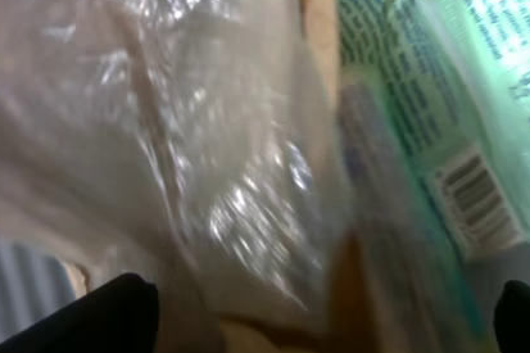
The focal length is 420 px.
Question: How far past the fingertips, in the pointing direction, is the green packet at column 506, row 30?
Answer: 0.9 inches more.

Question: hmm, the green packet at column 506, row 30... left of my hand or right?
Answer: The green packet at column 506, row 30? right.

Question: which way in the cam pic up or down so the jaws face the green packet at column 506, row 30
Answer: In the picture, up.

